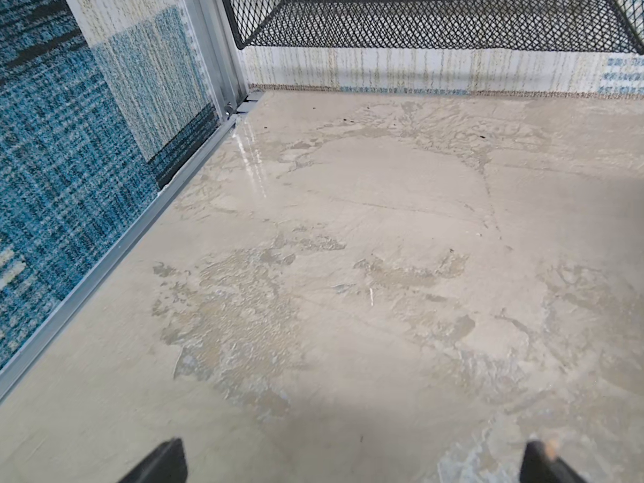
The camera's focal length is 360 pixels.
The spot at (387, 198) sits 27.9 centimetres from the camera.
Taking depth into account, the spot at (402, 51) and the spot at (115, 92) are 29.9 centimetres apart.
From the viewpoint of this photo, the spot at (487, 87) is 39.1 centimetres away.
The camera's distance to the spot at (402, 51) is greater than its distance to the spot at (115, 92) by 5.4 centimetres.
Out of the spot at (540, 266) and the spot at (302, 83), closest to the camera is the spot at (540, 266).
